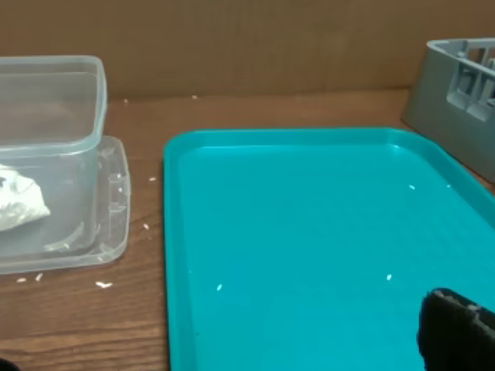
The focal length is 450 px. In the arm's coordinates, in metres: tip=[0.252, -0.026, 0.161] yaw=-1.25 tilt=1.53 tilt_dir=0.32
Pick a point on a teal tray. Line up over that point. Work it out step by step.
Teal tray: at (331, 220)
Where the gripper would land: below the picture
Error right in the picture ~ 0.117 m
Error up in the picture ~ 0.249 m
Picture right, in the arm's axes = (cos(yaw), sin(yaw)) = (cos(-1.25), sin(-1.25)) = (0.315, -0.949)
Picture up, in the arm's axes = (-sin(yaw), cos(yaw)) = (0.949, 0.315)
Move = error right * picture right + error up * picture up = 0.117 * (0.315, -0.949) + 0.249 * (0.949, 0.315) = (0.273, -0.033) m
New position = tip + move = (0.252, -0.026) + (0.273, -0.033) = (0.525, -0.059) m
Length of the move = sqrt(0.273**2 + (-0.033)**2) = 0.275 m
Lined up already (within 0.02 m)? 0.275 >= 0.02, so no
